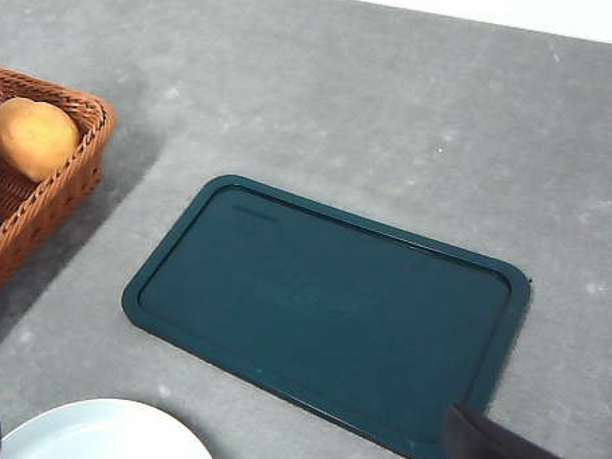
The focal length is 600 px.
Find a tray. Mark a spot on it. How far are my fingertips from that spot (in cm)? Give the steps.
Where the fingertips would meet: at (226, 425), depth ≈ 12.3 cm
Tray: at (369, 322), depth ≈ 43.1 cm
Forward = object depth - fingertip depth = 43.1 - 12.3 = 30.8 cm
Right of the fingertips ≈ 10.5 cm
Down from the fingertips ≈ 0.1 cm
Straight-line distance = √(forward² + right² + down²) = √(30.8² + 10.5² + 0.1²) = 32.5 cm
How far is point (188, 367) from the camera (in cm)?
43.7
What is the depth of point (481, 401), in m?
0.38
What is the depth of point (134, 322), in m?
0.46
